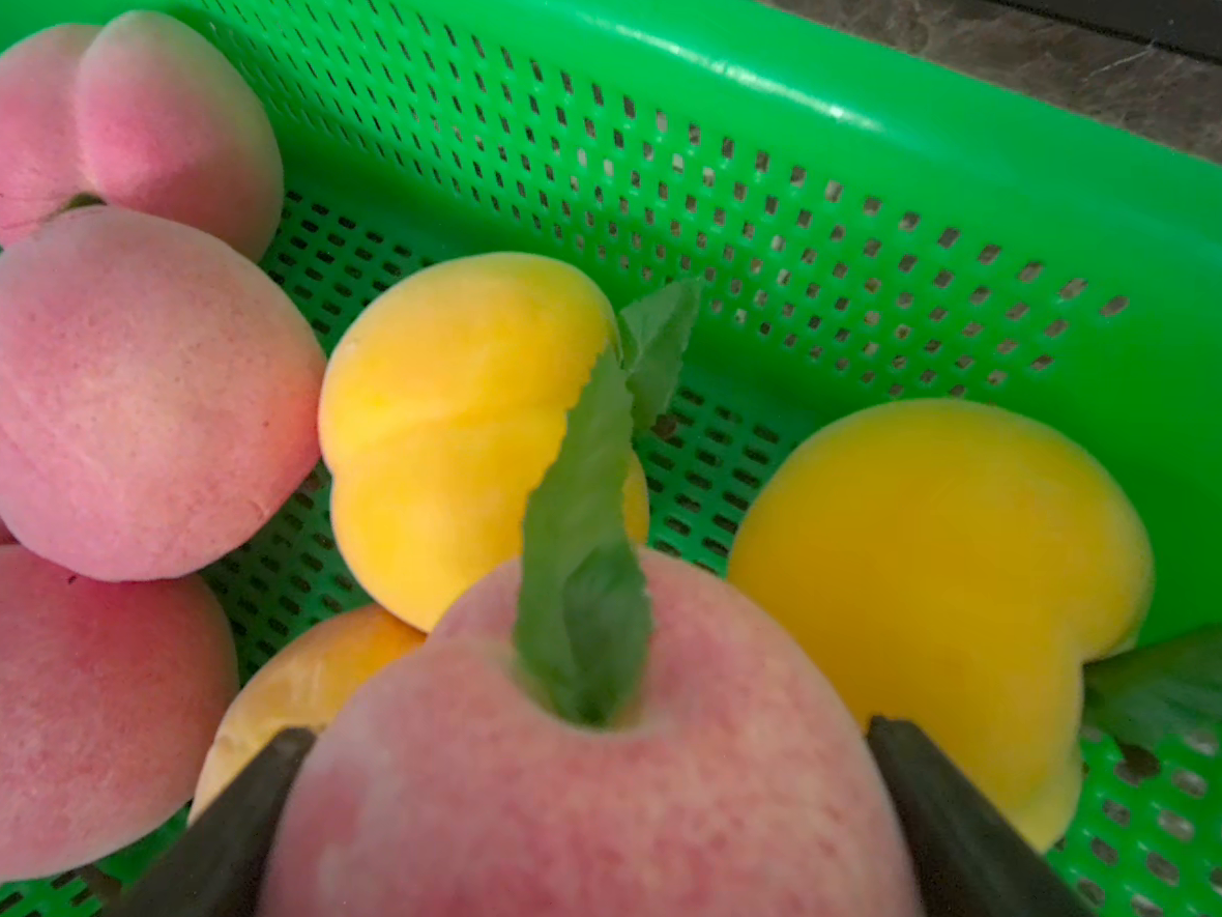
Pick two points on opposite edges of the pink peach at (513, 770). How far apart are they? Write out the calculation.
True span ~ 6.1 cm
Edges: (303, 770), (877, 770)
Span in pixels = 877 - 303 = 574 px
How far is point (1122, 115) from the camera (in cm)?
20.7
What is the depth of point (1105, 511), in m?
0.12
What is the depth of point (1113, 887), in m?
0.12
